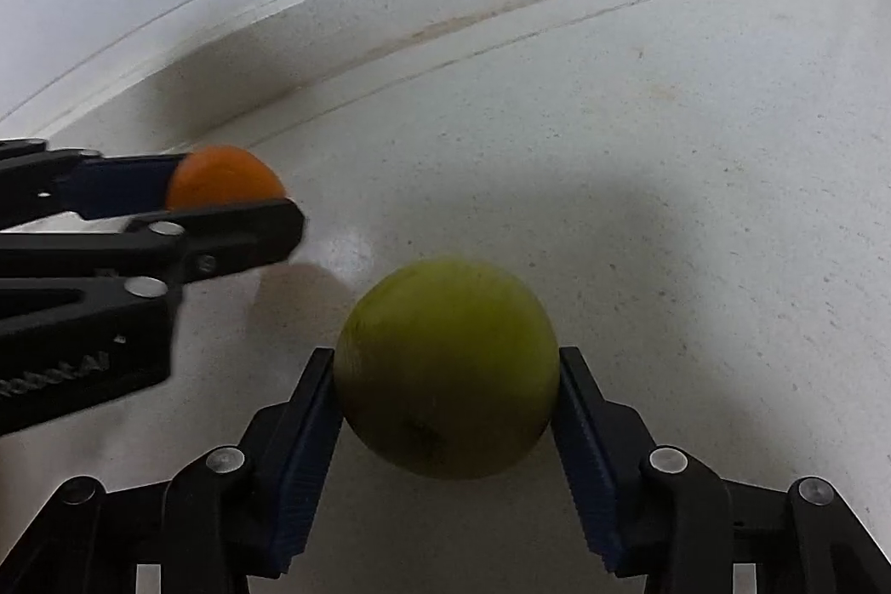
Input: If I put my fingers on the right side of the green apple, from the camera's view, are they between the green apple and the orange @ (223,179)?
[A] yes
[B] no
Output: B
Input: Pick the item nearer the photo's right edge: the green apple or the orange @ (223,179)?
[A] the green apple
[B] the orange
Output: A
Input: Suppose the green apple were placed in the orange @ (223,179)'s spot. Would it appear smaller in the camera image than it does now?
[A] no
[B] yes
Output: B
